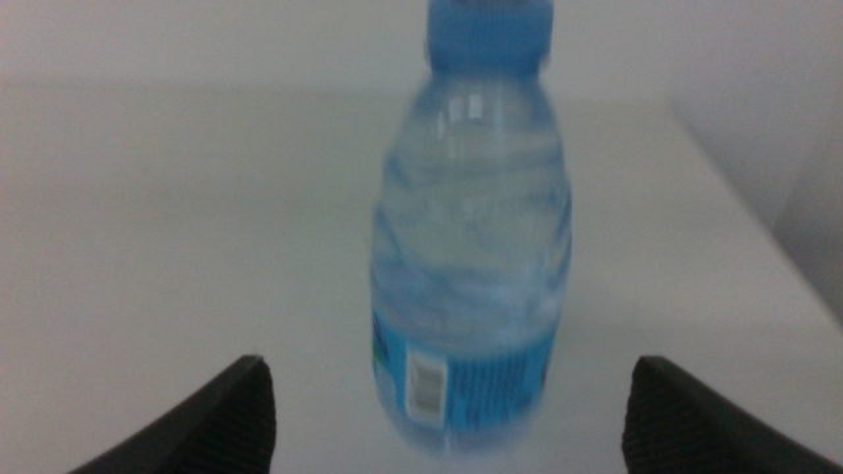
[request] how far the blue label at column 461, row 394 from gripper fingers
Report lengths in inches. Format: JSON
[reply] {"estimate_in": 3.1}
